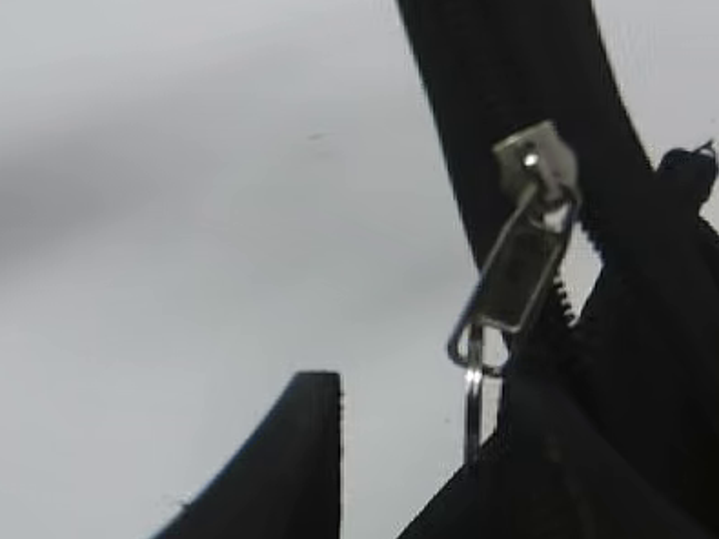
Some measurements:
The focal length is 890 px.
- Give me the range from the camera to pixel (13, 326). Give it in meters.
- 0.364 meters
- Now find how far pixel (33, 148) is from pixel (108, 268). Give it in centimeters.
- 7.1 centimeters
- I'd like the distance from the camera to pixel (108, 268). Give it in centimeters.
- 36.9 centimeters
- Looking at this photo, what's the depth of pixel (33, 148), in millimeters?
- 398 millimeters
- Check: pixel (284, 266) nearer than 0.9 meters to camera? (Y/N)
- Y
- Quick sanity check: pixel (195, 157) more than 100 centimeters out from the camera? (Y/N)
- N
